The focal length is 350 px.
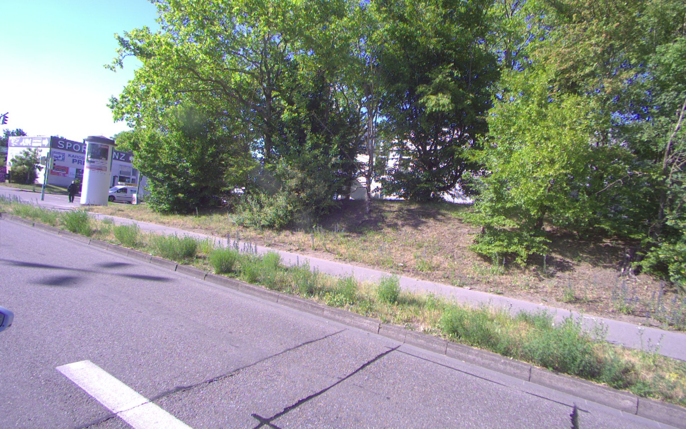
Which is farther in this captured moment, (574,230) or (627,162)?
(574,230)

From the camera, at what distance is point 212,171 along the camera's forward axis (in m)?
17.0

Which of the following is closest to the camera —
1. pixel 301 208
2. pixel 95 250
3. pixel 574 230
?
pixel 95 250

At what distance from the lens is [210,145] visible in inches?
653

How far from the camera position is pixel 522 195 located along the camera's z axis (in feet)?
29.7

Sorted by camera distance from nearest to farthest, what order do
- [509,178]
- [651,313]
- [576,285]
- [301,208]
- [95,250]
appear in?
[651,313]
[576,285]
[95,250]
[509,178]
[301,208]

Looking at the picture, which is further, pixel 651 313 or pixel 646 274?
pixel 646 274

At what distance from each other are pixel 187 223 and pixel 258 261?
9.20 m

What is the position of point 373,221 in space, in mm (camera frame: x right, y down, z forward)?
(1122, -80, 13652)

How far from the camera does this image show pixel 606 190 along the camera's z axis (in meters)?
9.09

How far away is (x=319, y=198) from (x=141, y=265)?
704cm

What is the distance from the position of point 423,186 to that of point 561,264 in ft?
20.9

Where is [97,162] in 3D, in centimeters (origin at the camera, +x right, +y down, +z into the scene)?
(-1460, -349, 2083)

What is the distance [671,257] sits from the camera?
755cm

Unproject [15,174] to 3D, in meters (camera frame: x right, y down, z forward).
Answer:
(-39.57, -5.74, 42.42)

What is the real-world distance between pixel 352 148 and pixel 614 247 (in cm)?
1159

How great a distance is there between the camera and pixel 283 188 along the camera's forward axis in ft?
47.3

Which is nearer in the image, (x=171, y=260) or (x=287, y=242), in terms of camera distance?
(x=171, y=260)

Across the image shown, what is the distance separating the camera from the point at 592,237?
10608 millimetres

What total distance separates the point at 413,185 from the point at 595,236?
26.5 ft

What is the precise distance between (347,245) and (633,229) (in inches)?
306

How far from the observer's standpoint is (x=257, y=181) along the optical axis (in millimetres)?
17429

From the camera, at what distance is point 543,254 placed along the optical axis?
921 centimetres
